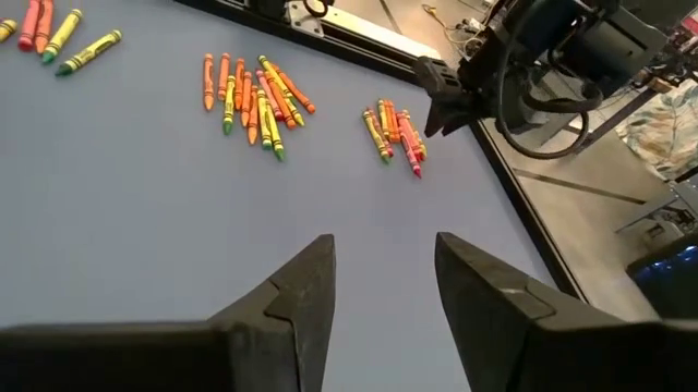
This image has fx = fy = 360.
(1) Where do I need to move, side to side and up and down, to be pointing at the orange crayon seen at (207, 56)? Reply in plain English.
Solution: Move 17.0 cm to the left and 6.1 cm up.
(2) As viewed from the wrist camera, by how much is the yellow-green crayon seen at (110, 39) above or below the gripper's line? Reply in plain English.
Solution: Offset is 7.6 cm up.
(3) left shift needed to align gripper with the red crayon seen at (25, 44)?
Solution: Yes.
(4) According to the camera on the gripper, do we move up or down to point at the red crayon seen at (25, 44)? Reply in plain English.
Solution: That's a move up.
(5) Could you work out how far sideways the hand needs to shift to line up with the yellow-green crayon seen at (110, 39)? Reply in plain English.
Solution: That's 24.6 cm to the left.
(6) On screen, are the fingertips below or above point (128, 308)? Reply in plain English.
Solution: The fingertips appear above point (128, 308) in the image.
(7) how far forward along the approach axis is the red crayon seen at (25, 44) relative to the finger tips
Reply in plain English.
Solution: Around 23.1 cm forward.
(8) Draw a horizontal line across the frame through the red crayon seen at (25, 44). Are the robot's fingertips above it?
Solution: No.
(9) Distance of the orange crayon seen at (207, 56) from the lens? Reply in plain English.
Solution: I'd estimate 40.3 cm.
